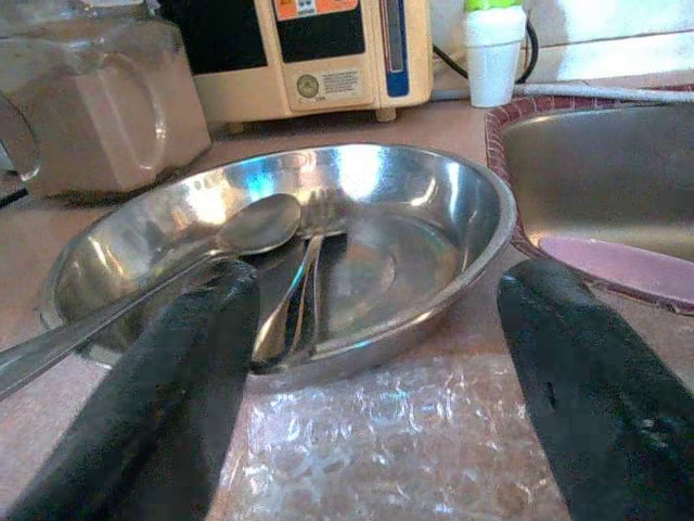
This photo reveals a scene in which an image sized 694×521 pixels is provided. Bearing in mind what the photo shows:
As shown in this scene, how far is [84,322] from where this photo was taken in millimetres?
125

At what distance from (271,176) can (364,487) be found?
179 millimetres

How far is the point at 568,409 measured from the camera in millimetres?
72

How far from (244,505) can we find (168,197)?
0.560 feet

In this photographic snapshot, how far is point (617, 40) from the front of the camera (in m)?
0.44

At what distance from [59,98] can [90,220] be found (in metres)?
0.08

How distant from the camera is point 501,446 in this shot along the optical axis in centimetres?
11.4

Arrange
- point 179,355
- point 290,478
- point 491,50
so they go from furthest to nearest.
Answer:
point 491,50
point 290,478
point 179,355

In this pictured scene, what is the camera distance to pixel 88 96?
26.9 cm

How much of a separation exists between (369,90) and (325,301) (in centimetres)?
24.2

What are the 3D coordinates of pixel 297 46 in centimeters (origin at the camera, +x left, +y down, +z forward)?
(4.6, -17.7, 35.5)

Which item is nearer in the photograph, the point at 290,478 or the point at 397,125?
the point at 290,478

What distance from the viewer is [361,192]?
23.5 cm

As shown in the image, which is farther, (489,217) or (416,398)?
(489,217)

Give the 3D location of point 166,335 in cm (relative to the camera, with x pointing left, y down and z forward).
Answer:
(3.0, 1.2, 6.9)

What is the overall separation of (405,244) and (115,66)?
8.71 inches

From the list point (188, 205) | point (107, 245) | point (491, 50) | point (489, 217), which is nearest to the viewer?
point (489, 217)

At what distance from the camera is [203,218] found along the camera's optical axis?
9.20 inches

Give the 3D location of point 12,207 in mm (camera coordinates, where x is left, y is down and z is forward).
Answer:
(262, -41, 330)

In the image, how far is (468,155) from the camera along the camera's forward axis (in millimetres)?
308

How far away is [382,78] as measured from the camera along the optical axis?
0.36 metres

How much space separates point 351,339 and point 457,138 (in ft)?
0.87

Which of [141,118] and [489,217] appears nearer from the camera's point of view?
[489,217]
